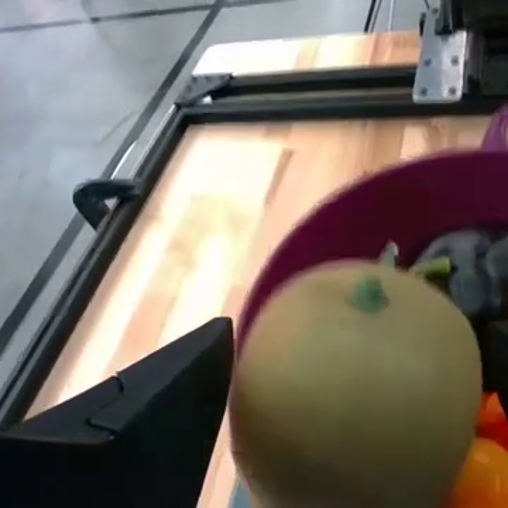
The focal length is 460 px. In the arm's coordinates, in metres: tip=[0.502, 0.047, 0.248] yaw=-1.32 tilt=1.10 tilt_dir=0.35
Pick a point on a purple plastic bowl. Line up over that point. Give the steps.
Purple plastic bowl: pixel (431, 212)
Going straight down, the gripper lands at: (362, 338)
Gap right in the picture ≈ 0.028 m
Gap up in the picture ≈ 0.077 m
Picture right, in the arm's axes = (cos(yaw), sin(yaw)) = (cos(-1.32), sin(-1.32)) = (0.248, -0.969)
Picture up, in the arm's axes = (-sin(yaw), cos(yaw)) = (0.969, 0.248)
Move = gap right × picture right + gap up × picture up = 0.028 × (0.248, -0.969) + 0.077 × (0.969, 0.248) = (0.082, -0.008) m
Target = tip + move = (0.502, 0.047) + (0.082, -0.008) = (0.584, 0.039) m
Distance to move = √(0.082² + (-0.008)²) = 0.082 m
Lined up already (within 0.02 m)? 0.082 ≥ 0.02, so no
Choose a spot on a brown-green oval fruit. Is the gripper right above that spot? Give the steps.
Brown-green oval fruit: pixel (356, 374)
Going straight down, the gripper lands at: (362, 338)
Gap right in the picture ≈ 0.000 m
Gap up in the picture ≈ -0.019 m
Picture right, in the arm's axes = (cos(yaw), sin(yaw)) = (cos(-1.32), sin(-1.32)) = (0.248, -0.969)
Picture up, in the arm's axes = (-sin(yaw), cos(yaw)) = (0.969, 0.248)
Move = gap right × picture right + gap up × picture up = 0.000 × (0.248, -0.969) + (-0.019) × (0.969, 0.248) = (-0.018, -0.005) m
Target = tip + move = (0.502, 0.047) + (-0.018, -0.005) = (0.484, 0.042) m
Distance to move = √((-0.018)² + (-0.005)²) = 0.019 m
Lined up (within 0.02 m)? 0.019 < 0.02, so yes
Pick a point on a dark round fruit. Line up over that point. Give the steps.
Dark round fruit: pixel (477, 268)
Going straight down, the gripper lands at: (362, 338)
Gap right in the picture ≈ 0.037 m
Gap up in the picture ≈ 0.040 m
Picture right, in the arm's axes = (cos(yaw), sin(yaw)) = (cos(-1.32), sin(-1.32)) = (0.248, -0.969)
Picture up, in the arm's axes = (-sin(yaw), cos(yaw)) = (0.969, 0.248)
Move = gap right × picture right + gap up × picture up = 0.037 × (0.248, -0.969) + 0.040 × (0.969, 0.248) = (0.048, -0.026) m
Target = tip + move = (0.502, 0.047) + (0.048, -0.026) = (0.550, 0.021) m
Distance to move = √(0.048² + (-0.026)²) = 0.055 m
Lined up already (within 0.02 m)? 0.055 ≥ 0.02, so no
